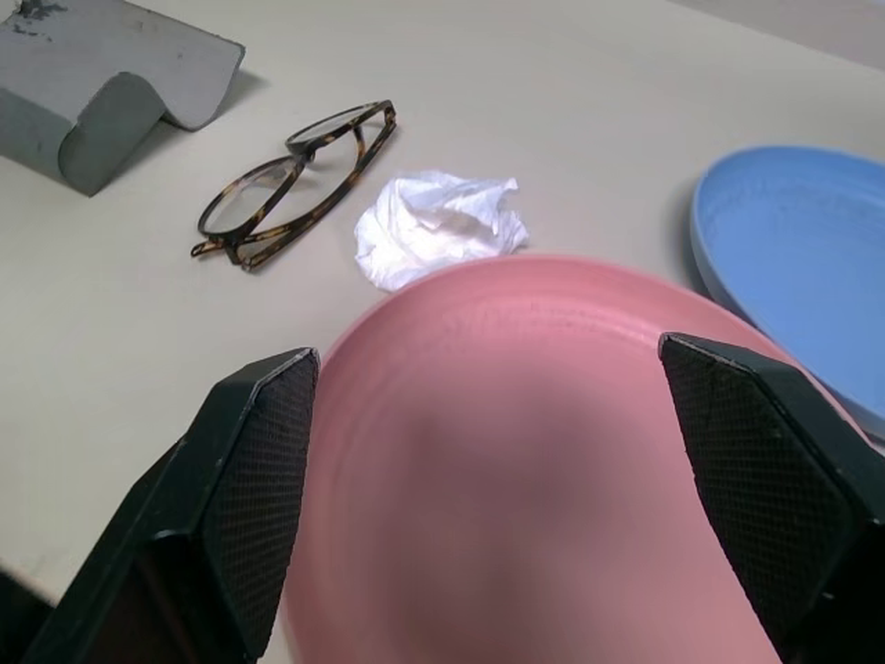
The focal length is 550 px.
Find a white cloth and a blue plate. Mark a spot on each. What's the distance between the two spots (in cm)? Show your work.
White cloth: pixel (434, 220), depth ≈ 24.3 cm
Blue plate: pixel (788, 224), depth ≈ 29.1 cm
Difference in the image plane ≈ 18.9 cm
Depth difference = 29.1 − 24.3 = 4.8 cm
Distance = √(difference in the image plane² + depth difference²) = √(18.9² + 4.8²) = 19.5 cm
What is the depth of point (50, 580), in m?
0.15
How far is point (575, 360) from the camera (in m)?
0.22
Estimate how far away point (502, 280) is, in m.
0.23
